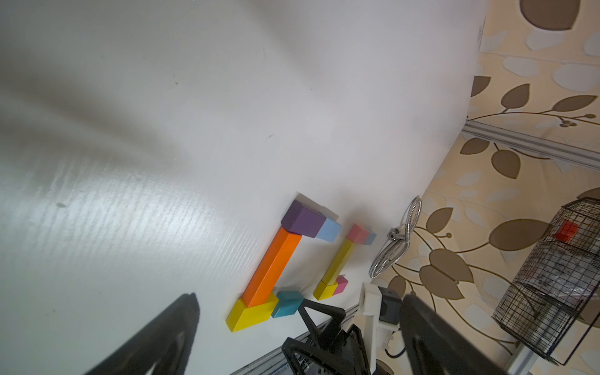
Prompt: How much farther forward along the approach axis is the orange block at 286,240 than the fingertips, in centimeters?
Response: 12 centimeters

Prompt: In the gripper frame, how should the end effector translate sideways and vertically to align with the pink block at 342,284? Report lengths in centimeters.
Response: Right: 9 centimeters; down: 29 centimeters

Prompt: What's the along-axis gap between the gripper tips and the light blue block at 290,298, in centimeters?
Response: 14 centimeters

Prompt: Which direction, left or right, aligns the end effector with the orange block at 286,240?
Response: Left

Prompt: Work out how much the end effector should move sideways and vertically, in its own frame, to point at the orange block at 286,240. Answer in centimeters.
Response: Left: 1 centimeter and down: 6 centimeters

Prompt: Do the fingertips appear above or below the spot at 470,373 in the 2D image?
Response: Above

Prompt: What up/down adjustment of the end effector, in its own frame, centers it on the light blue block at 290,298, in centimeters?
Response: Down: 18 centimeters

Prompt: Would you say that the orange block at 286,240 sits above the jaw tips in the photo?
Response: Yes

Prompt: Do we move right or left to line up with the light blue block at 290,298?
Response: Left

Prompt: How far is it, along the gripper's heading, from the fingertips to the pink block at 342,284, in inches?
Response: 10 inches

